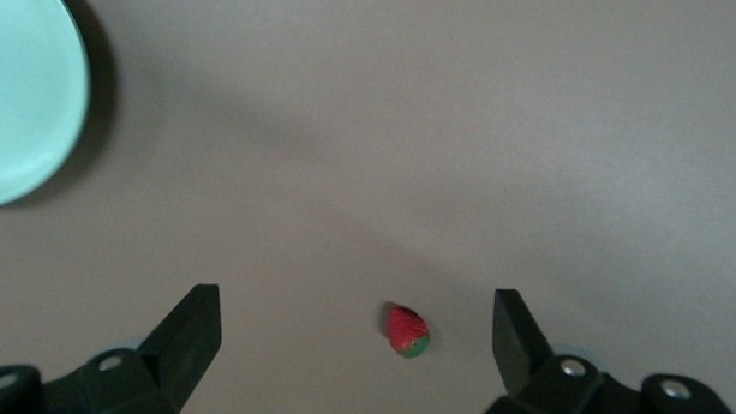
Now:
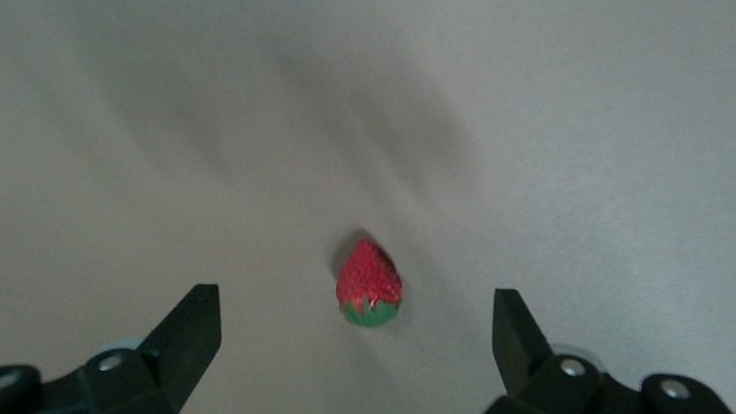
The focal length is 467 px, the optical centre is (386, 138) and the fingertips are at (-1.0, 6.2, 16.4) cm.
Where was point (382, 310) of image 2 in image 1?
[419, 343]
